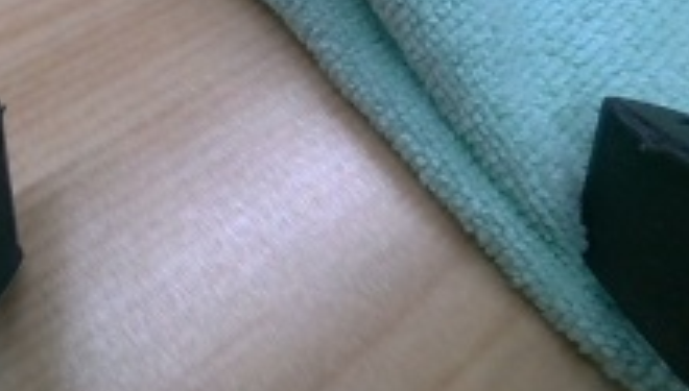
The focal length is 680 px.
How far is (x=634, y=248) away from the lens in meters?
0.09

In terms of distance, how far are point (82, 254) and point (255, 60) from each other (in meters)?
0.04

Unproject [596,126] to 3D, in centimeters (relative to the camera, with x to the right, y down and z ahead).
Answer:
(3.3, -0.9, 9.4)

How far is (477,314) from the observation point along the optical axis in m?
0.10

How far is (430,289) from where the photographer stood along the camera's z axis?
0.10 meters

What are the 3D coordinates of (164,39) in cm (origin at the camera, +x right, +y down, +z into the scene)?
(-3.2, -2.7, 11.4)

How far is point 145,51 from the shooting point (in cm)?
11.3

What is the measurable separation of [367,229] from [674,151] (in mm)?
43

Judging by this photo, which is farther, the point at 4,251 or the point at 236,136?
the point at 236,136

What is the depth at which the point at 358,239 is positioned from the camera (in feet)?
0.35

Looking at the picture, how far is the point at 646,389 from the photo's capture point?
0.10 meters

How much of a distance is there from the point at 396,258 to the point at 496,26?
0.04 m

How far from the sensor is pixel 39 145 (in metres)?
0.10

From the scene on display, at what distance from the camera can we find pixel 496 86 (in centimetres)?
9.6

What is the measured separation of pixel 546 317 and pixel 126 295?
0.201 ft

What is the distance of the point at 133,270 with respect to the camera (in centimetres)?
9.9

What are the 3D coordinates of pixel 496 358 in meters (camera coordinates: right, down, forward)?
(0.021, 0.023, 0.103)

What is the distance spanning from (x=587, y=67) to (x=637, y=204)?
2.5cm
